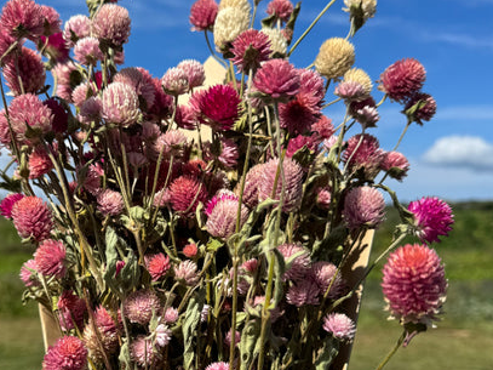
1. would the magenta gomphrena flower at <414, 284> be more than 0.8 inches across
Yes.
